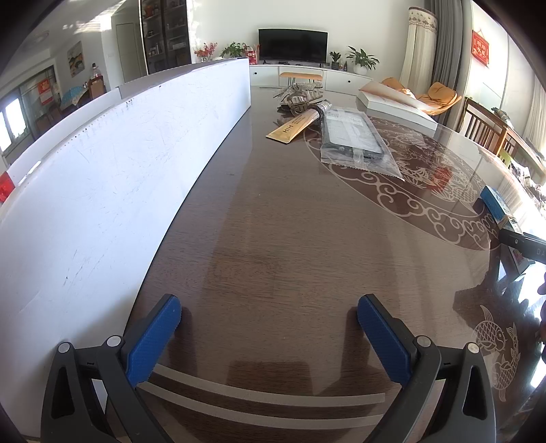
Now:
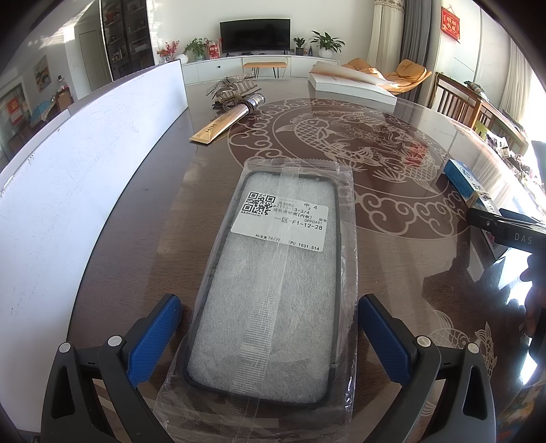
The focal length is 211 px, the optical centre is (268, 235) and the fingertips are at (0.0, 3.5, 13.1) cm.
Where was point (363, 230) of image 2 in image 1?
[432, 237]
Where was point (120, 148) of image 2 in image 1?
[205, 129]
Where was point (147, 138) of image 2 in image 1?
[223, 127]
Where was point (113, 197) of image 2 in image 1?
[192, 177]
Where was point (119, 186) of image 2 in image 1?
[199, 167]
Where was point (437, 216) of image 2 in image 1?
[479, 232]
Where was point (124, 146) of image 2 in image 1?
[208, 127]
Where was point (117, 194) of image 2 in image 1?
[196, 176]
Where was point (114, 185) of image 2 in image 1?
[195, 166]
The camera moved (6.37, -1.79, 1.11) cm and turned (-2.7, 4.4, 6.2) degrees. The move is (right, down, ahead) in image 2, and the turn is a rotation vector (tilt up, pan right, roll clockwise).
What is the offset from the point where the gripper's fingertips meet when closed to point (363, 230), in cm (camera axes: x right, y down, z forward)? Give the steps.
Same point in image 1: (432, 237)
Lens distortion: too large to triangulate
Depth ~ 15.0 cm
Right of the camera ~ 7.3 cm
Down from the camera ~ -0.4 cm
From the fingertips = (right, down, depth) - fingertips = (7.3, -0.4, 15.0) - (0.0, 3.5, 13.1) = (7.3, -3.9, 1.9) cm
Would closing now pinch that exact spot? no
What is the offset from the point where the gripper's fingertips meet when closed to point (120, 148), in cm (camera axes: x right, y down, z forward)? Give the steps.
Same point in image 1: (205, 129)
Lens distortion: too large to triangulate
Depth ~ 16.8 cm
Right of the camera ~ -15.5 cm
Down from the camera ~ -9.2 cm
From the fingertips = (right, down, depth) - fingertips = (-15.5, -9.2, 16.8) - (0.0, 3.5, 13.1) = (-15.5, -12.7, 3.7) cm
Would closing now pinch that exact spot? no
